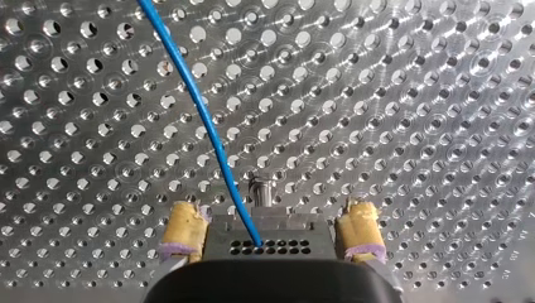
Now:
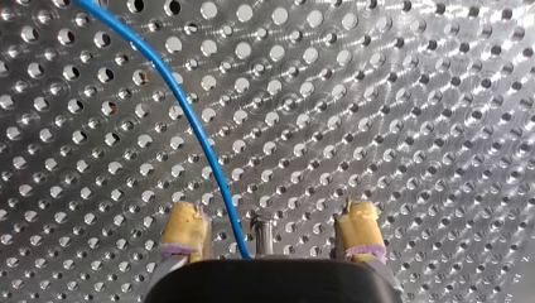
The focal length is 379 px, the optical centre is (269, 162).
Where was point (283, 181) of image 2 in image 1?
[281, 139]
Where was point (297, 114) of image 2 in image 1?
[293, 67]
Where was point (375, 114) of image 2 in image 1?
[376, 64]
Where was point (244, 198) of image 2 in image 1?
[241, 159]
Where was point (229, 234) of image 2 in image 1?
[226, 196]
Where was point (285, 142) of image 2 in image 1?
[282, 97]
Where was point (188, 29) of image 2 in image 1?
out of view
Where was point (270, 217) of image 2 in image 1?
[269, 178]
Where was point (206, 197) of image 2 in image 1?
[201, 159]
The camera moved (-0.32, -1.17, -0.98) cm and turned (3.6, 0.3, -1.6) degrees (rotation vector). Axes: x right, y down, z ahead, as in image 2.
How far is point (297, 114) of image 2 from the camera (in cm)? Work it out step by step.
In image 1: (293, 67)
Lens distortion: small
Corrected for the turn = (293, 67) rotated by (-3.6, -0.3, 1.6) degrees = (293, 93)
Parallax in y = 93 - 114 = -21 px
Pixels from centre = 93 - 162 = -69 px
Depth = (focal length × move down - pixels from centre × move ahead) / parallax = (379 × (-1.17) - (-69) × (-0.98)) / (-21) = (-443.43 - 67.62) / (-21) = -511.05 / (-21) = 24.3 cm
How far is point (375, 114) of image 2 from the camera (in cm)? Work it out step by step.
In image 1: (376, 64)
Lens distortion: small
Corrected for the turn = (376, 64) rotated by (-3.6, -0.3, 1.6) degrees = (375, 92)
Parallax in y = 92 - 114 = -22 px
Pixels from centre = 92 - 162 = -70 px
Depth = (focal length × move down - pixels from centre × move ahead) / parallax = (379 × (-1.17) - (-70) × (-0.98)) / (-22) = (-443.43 - 68.6) / (-22) = -512.03 / (-22) = 23.3 cm
